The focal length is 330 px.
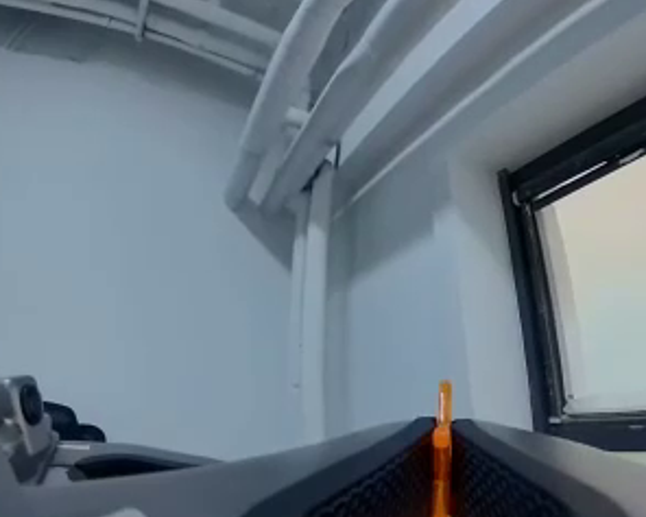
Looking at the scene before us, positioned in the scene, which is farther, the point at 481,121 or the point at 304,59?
the point at 304,59

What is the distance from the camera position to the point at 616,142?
622 millimetres

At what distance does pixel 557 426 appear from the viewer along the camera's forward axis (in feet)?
2.234

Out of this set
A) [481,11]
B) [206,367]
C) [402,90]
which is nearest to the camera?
[481,11]

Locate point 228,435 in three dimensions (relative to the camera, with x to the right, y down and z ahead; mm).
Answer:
(-469, 779, 1475)

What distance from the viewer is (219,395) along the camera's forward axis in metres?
1.523

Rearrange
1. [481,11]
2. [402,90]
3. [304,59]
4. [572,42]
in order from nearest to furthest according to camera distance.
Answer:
[572,42]
[481,11]
[304,59]
[402,90]

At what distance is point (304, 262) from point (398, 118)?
68.1 cm

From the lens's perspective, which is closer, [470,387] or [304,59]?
[470,387]

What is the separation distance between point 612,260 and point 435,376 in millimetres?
603

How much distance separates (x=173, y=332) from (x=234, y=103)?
1.332 meters

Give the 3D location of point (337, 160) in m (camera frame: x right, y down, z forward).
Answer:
(0.051, -0.447, 1.522)

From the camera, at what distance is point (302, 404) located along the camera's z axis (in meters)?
1.178

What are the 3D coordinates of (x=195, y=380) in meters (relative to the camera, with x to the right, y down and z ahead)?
(-0.593, 0.530, 1.510)

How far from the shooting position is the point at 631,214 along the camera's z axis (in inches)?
23.91

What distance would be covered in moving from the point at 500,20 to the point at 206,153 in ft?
5.208

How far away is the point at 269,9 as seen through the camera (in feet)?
6.229

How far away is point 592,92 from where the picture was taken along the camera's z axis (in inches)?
23.89

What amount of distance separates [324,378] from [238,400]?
1.812ft

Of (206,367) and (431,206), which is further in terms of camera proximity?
(206,367)

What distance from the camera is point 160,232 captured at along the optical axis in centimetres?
165.4

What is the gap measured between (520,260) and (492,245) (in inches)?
4.31

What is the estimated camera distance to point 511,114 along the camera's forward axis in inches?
29.66
